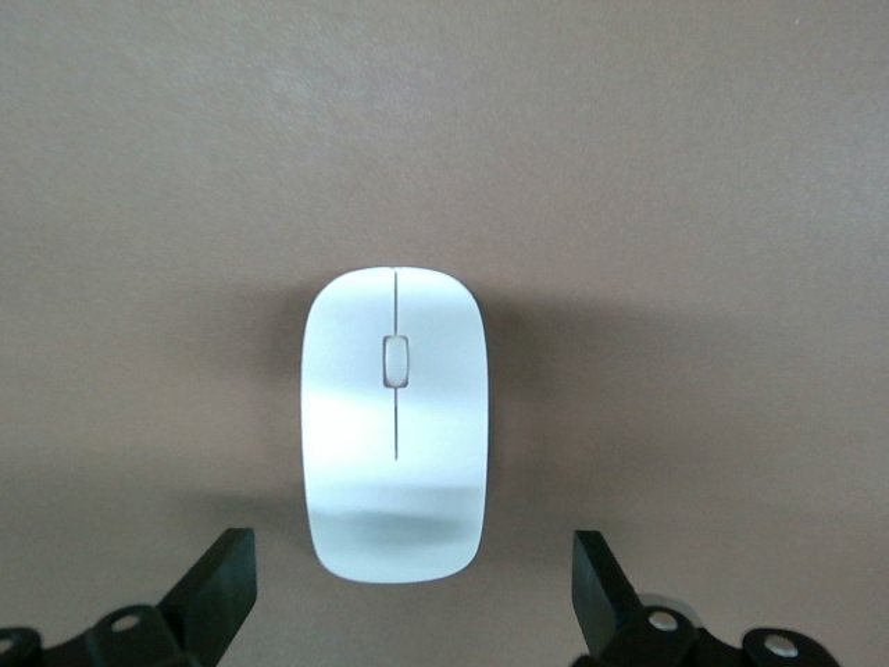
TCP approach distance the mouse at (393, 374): 6 mm
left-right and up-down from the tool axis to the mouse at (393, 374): 7 mm to the left and 51 mm up
